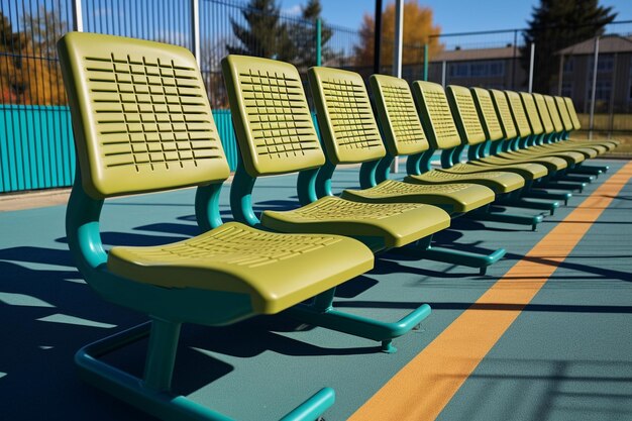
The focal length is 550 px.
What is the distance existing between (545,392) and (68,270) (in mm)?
2503

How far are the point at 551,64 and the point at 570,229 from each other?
20.0 meters

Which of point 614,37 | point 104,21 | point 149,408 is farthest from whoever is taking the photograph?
point 614,37

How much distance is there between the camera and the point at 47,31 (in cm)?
635

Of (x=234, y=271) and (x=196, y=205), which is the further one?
(x=196, y=205)

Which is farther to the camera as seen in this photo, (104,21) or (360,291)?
(104,21)

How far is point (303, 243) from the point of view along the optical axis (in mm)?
1576

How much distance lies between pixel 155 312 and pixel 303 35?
1083cm

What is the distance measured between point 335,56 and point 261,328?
11707 millimetres

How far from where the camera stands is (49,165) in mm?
6574

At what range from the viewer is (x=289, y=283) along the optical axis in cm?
121

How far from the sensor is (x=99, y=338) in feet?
6.88

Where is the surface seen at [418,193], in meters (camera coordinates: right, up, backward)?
(0.50, 0.08, -2.66)

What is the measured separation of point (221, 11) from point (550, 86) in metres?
21.8

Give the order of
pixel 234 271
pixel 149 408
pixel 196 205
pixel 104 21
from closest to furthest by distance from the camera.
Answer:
pixel 234 271 < pixel 149 408 < pixel 196 205 < pixel 104 21

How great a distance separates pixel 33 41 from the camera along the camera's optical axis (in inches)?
247

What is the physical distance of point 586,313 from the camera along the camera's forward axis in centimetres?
239

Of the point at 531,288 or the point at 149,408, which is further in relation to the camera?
the point at 531,288

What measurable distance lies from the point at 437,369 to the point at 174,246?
3.14 feet

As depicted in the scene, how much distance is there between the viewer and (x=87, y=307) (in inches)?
95.8

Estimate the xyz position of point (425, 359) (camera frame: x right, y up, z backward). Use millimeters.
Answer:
(383, -522, -1915)

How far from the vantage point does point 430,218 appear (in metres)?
2.10

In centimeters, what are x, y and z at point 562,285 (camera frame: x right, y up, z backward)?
(128, -39, -283)
